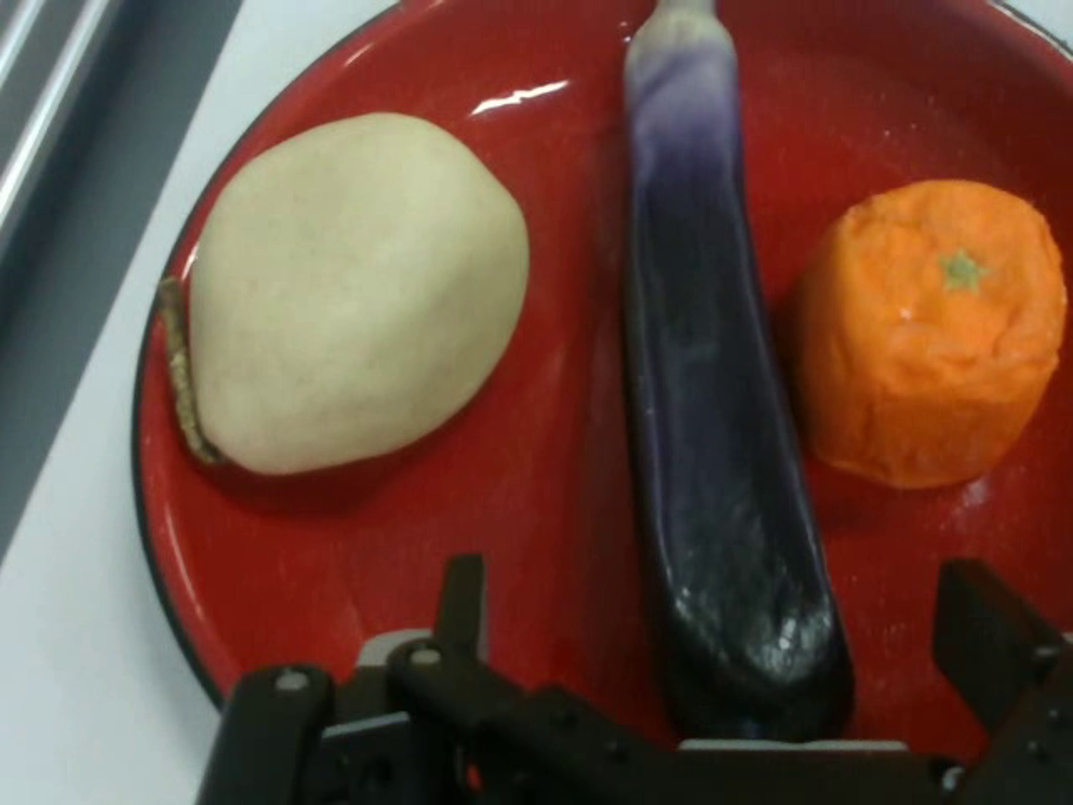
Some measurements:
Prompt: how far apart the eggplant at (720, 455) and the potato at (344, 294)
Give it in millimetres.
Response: 85

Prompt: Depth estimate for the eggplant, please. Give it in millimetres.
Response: 212

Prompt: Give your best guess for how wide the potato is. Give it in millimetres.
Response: 85

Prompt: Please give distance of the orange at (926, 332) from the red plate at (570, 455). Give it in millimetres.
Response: 93

